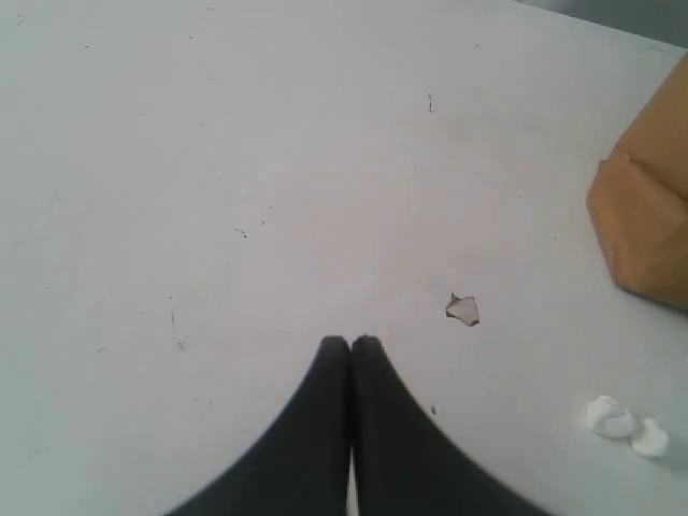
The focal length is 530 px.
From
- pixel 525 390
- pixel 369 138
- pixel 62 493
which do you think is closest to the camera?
pixel 62 493

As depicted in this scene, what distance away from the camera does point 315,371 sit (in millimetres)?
98

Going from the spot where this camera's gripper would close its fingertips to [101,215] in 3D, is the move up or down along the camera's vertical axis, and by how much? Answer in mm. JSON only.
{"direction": "up", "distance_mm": 42}

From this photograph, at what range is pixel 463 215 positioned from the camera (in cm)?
37.3

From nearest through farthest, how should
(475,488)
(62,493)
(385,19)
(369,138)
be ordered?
(475,488)
(62,493)
(369,138)
(385,19)

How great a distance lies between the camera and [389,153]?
0.399 meters

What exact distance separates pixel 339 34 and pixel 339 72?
6.2 centimetres

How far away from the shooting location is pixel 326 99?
0.425m

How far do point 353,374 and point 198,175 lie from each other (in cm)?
26.6

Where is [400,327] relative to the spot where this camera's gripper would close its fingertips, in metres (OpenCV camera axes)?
(0.031, 0.021, 0.177)

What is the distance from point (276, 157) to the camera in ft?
1.201

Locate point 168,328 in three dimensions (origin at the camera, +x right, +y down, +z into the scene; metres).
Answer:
(-0.086, 0.047, 0.264)

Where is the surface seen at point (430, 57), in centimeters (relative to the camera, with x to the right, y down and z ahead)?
(8.4, -16.9, 50.9)

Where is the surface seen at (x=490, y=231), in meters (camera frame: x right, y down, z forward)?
(0.103, -0.002, 0.368)

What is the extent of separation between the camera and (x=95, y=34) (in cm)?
40.7

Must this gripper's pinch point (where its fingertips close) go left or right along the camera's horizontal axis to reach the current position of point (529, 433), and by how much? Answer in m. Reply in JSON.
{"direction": "right", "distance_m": 0.094}

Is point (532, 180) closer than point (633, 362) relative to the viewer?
No

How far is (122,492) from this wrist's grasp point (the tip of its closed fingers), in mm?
147

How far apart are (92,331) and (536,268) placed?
0.886ft

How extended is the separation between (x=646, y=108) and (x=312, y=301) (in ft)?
0.847

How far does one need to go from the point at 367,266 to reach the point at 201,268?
0.318ft

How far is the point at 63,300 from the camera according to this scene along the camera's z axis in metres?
0.261

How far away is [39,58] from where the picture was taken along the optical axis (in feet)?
1.228

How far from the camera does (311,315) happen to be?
28.8cm

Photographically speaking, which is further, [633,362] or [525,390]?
[633,362]

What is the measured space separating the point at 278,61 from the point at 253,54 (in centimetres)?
2.2

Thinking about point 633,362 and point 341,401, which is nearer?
point 341,401
